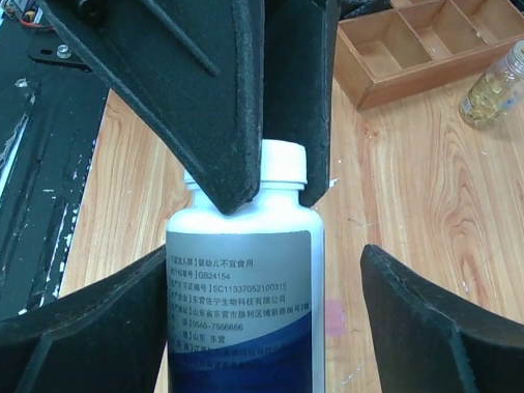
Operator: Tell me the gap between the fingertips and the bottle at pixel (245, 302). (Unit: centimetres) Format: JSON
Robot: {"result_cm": 4.5}
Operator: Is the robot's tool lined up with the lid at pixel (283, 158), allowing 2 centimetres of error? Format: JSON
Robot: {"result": false}
